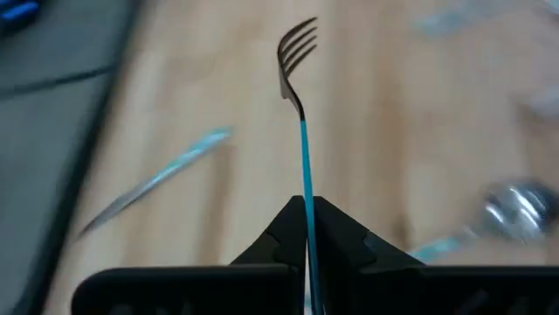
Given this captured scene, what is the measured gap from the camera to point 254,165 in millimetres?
307

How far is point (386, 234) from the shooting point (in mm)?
240

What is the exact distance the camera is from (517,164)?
0.226 meters

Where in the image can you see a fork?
[297, 52]

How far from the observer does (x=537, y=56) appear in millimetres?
250

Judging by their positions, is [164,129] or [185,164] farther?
[164,129]

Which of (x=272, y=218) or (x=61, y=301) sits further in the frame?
(x=61, y=301)

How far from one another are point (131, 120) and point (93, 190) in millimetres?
107

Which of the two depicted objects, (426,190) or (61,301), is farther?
(61,301)

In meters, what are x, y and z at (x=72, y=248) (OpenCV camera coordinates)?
(-0.265, 0.110, 0.353)

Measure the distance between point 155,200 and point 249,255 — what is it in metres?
0.309

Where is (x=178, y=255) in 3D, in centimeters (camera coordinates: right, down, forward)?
(-11.0, 10.1, 29.9)

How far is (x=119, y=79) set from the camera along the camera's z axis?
44.4cm

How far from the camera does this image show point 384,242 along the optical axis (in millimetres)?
69

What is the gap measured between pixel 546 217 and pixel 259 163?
0.244 m

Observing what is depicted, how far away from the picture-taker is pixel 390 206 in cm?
24.7

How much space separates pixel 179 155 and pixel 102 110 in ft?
0.557

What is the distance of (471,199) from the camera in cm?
22.8
